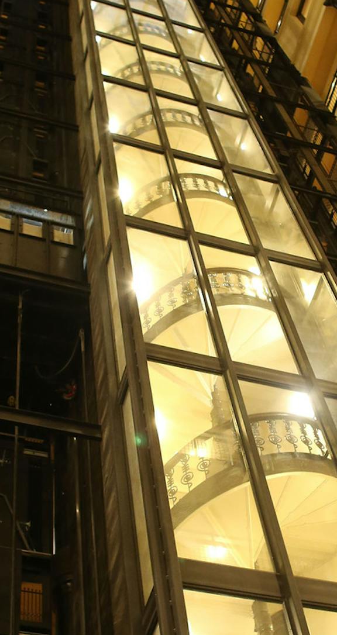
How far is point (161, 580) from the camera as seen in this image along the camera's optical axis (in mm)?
6678

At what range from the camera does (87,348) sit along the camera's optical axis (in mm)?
14649

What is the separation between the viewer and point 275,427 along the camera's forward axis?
8836mm

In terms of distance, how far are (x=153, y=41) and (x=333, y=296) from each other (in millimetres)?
9497

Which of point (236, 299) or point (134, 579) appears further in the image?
point (236, 299)

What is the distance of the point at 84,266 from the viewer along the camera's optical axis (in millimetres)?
15639

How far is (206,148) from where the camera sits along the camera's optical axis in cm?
1574

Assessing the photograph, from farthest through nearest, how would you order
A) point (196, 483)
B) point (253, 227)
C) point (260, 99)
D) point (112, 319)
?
1. point (260, 99)
2. point (253, 227)
3. point (112, 319)
4. point (196, 483)

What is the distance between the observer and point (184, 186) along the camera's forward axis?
1334 centimetres

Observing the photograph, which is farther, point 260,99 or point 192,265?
point 260,99

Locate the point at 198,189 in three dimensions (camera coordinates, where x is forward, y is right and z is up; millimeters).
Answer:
(13609, 435, 1788)

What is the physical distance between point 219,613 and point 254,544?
879mm

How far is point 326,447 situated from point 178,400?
4.98ft

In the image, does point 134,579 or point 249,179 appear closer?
point 134,579

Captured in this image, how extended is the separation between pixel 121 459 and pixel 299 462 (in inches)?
66.6

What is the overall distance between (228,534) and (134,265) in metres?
4.53

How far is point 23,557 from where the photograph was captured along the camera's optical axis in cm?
1313

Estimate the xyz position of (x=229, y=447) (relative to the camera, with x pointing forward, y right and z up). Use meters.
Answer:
(8.38, 0.55, -1.18)

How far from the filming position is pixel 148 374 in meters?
9.06

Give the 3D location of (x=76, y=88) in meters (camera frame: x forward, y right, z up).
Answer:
(18.69, -1.76, 4.35)

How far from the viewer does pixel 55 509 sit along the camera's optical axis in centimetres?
1415

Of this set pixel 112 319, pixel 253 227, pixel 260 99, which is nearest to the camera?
pixel 112 319

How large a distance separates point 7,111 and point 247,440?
11.1 meters
